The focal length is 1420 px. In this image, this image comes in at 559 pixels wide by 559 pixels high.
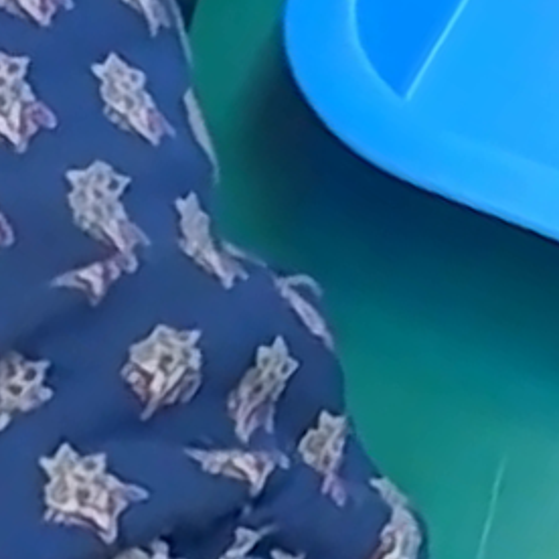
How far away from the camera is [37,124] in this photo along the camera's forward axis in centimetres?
23.1

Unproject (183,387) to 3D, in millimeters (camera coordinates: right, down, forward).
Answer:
(-14, 16, 205)

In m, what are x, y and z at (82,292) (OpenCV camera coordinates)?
(-0.028, 0.002, 0.204)

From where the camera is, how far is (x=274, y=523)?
0.650ft

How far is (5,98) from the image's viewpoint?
23.0 centimetres

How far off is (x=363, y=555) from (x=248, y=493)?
0.077 feet

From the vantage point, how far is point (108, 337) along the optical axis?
20.4 centimetres

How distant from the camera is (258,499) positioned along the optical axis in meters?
0.195

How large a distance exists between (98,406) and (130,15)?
3.29 inches

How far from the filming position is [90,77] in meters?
0.240

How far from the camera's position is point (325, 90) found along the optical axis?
0.271 metres

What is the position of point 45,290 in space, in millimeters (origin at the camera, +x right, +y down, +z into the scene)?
(-33, 2, 202)

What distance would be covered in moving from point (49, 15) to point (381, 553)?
106 mm

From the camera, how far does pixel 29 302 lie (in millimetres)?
202

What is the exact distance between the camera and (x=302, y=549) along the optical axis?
20.3 centimetres
